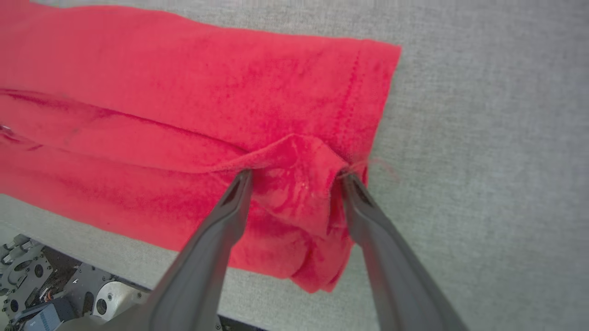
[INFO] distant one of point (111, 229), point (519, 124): point (111, 229)
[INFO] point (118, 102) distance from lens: 4.8 inches
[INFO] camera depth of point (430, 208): 4.4 inches
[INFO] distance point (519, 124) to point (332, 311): 5.3 inches
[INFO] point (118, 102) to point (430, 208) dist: 6.9 inches
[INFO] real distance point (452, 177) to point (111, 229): 8.1 inches
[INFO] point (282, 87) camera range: 4.2 inches
